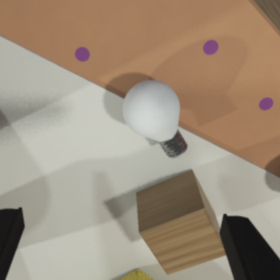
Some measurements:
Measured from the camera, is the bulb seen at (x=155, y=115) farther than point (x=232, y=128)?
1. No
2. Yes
1. No
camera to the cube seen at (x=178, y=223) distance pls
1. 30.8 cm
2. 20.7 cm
2. 20.7 cm
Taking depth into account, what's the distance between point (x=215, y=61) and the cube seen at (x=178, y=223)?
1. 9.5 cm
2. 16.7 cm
1. 9.5 cm
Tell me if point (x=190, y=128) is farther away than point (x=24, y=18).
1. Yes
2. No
1. Yes
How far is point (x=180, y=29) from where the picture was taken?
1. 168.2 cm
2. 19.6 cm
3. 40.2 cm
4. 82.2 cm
2. 19.6 cm
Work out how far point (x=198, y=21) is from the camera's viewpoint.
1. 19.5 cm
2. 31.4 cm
1. 19.5 cm
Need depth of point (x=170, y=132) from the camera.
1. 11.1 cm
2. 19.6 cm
2. 19.6 cm
